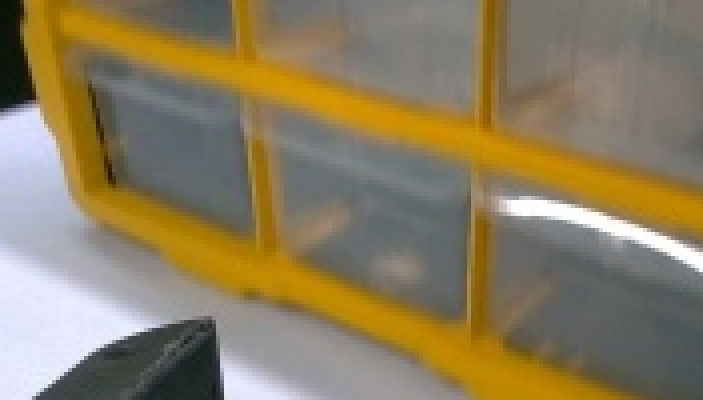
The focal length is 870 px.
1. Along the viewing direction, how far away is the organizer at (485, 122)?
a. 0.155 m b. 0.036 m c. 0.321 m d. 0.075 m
c
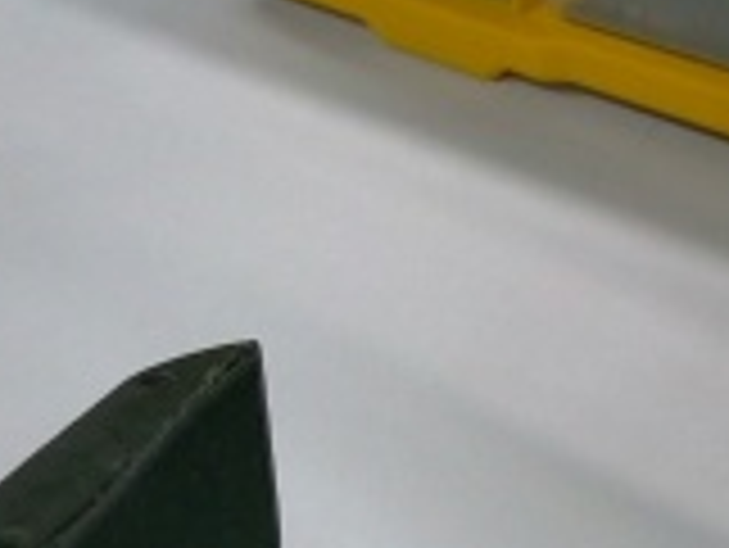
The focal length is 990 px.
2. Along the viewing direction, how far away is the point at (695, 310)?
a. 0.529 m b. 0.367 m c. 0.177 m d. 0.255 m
d
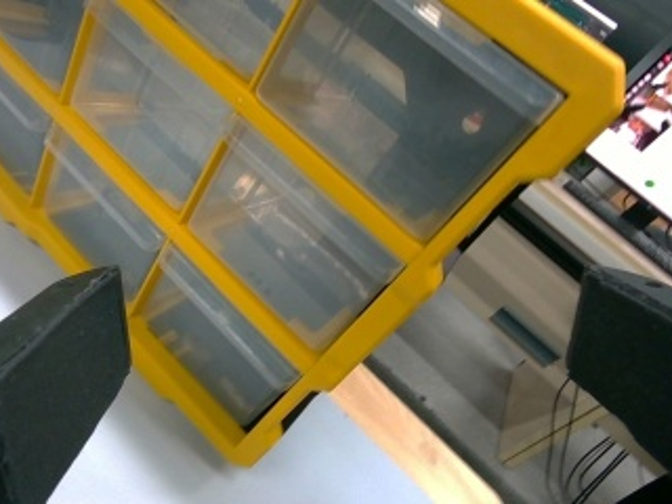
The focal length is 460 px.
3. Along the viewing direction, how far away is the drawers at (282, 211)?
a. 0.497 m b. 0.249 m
b
